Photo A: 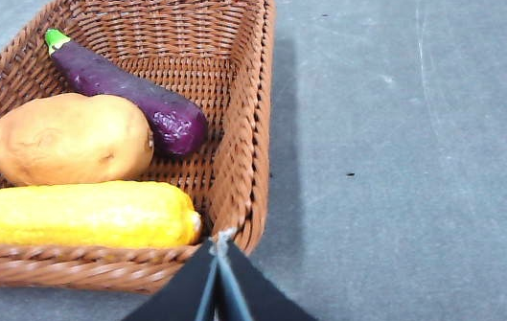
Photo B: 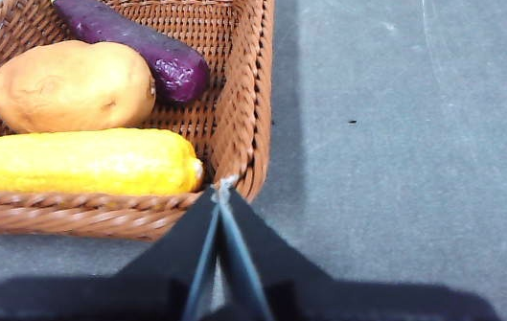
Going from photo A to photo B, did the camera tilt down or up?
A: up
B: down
B: down
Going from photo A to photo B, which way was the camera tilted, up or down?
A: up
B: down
B: down
